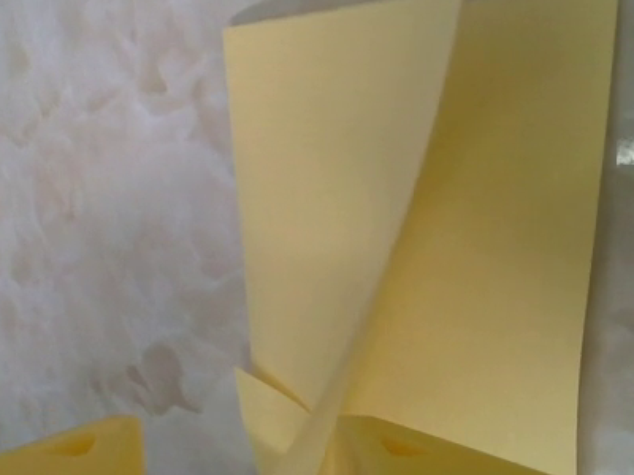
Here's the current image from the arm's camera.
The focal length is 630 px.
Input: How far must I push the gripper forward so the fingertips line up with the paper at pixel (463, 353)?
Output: 4.1 centimetres
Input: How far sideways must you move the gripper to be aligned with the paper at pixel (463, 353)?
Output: right by 5.0 centimetres
